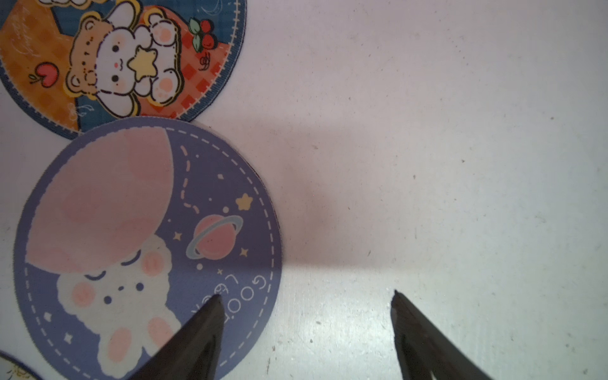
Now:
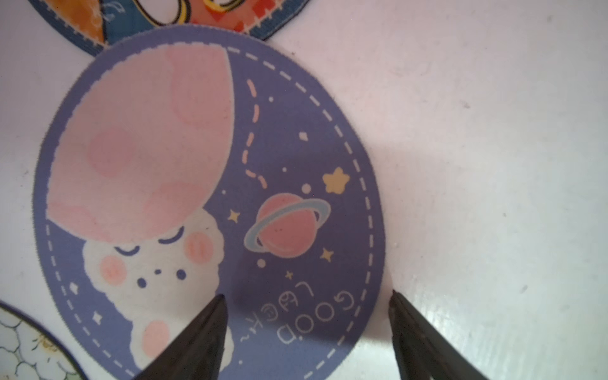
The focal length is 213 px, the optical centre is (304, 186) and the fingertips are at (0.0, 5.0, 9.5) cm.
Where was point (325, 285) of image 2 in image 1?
[245, 274]
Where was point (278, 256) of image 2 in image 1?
[211, 259]
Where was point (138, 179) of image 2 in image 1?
[104, 220]
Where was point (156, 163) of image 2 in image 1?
[118, 207]
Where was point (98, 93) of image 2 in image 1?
[73, 164]
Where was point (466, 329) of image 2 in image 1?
[341, 287]
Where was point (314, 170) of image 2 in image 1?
[230, 197]
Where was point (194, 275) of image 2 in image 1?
[150, 285]
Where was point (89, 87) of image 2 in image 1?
[66, 160]
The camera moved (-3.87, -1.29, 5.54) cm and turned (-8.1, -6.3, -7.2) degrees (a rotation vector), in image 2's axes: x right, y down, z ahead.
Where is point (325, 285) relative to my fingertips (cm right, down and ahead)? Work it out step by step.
In image 1: (245, 274)
Lens distortion: small
Corrected for the turn = (245, 274) rotated by (8.1, 6.3, 7.2) degrees = (264, 233)
Disparity in x = 264 - 325 = -61 px
Pixels from centre = 264 - 304 = -40 px
Depth = (focal length * move right - pixels from centre * move ahead) / disparity = (213 * (-3.87) - (-40) * 5.54) / (-61) = (-824.31 - (-221.6)) / (-61) = -602.71 / (-61) = 9.9 cm
Right of the camera ≈ 1.0 cm
Down from the camera ≈ 4.3 cm
From the fingertips = (right, down, depth) - fingertips = (1.0, 4.3, 9.9) - (0.0, 5.0, 9.5) = (1.0, -0.7, 0.4) cm
Between the fingers? maybe
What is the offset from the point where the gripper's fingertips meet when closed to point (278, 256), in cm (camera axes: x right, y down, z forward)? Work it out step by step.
In image 1: (211, 259)
Lens distortion: small
Corrected for the turn = (211, 259) rotated by (8.1, 6.3, 7.2) degrees = (234, 215)
Disparity in x = 234 - 278 = -44 px
Pixels from centre = 234 - 304 = -70 px
Depth = (focal length * move right - pixels from centre * move ahead) / disparity = (213 * (-3.87) - (-70) * 5.54) / (-44) = (-824.31 - (-387.8)) / (-44) = -436.51 / (-44) = 9.9 cm
Right of the camera ≈ -1.2 cm
Down from the camera ≈ 3.1 cm
From the fingertips = (right, down, depth) - fingertips = (-1.2, 3.1, 9.9) - (0.0, 5.0, 9.5) = (-1.2, -1.9, 0.4) cm
Between the fingers? maybe
